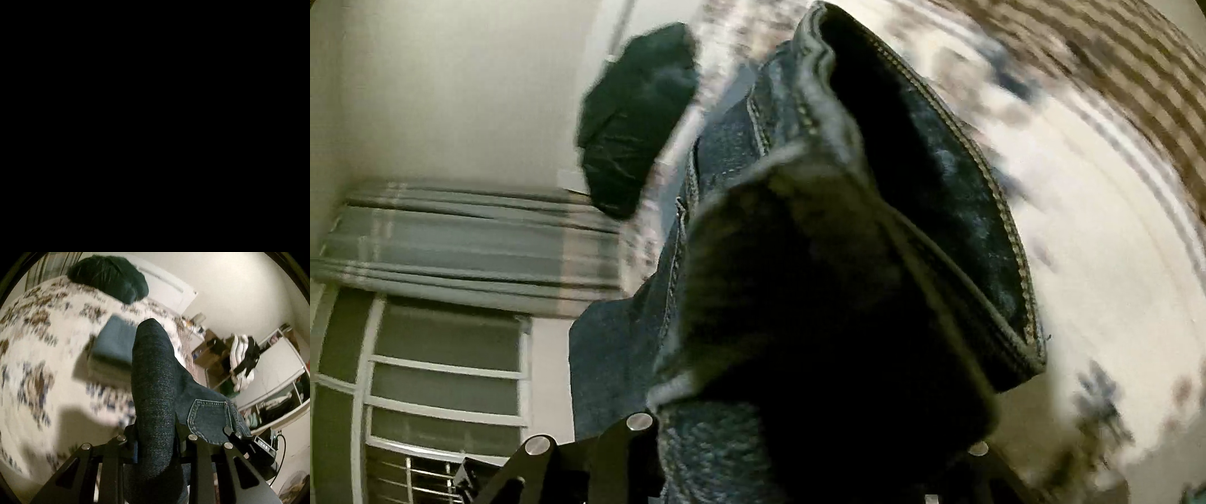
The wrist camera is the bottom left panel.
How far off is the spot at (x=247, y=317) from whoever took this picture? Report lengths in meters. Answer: Approx. 1.445 meters
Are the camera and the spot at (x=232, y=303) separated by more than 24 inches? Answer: Yes
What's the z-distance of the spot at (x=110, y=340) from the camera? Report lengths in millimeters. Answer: Approx. 331 millimeters
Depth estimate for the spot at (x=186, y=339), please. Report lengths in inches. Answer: Approx. 44.8 inches
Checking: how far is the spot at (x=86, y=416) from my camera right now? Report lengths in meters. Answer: Approx. 0.344 meters
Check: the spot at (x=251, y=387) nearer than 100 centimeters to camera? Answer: No
